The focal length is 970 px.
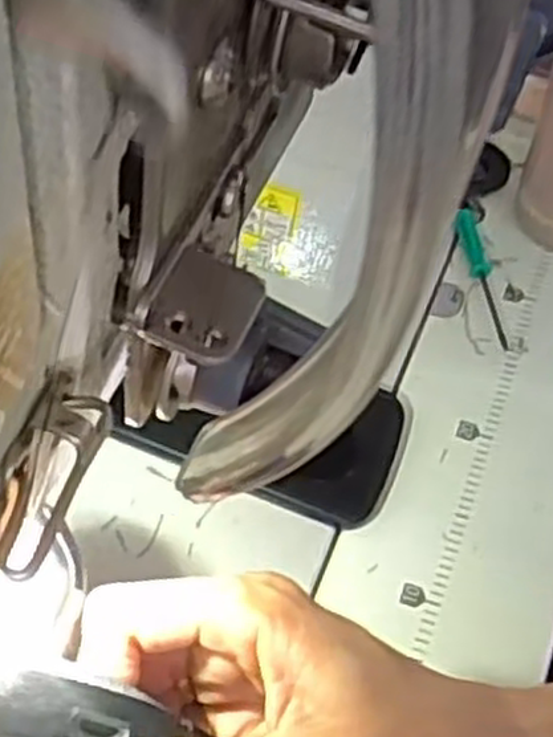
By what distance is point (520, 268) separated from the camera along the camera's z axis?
572 millimetres

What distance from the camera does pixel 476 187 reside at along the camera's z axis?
60.8 centimetres

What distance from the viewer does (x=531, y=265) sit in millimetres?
574

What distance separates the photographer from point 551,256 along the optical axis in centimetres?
57.5

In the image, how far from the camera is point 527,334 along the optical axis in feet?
1.803

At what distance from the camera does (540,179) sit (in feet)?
1.916

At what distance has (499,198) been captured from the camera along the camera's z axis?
602 mm

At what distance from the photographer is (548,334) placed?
54.8 cm
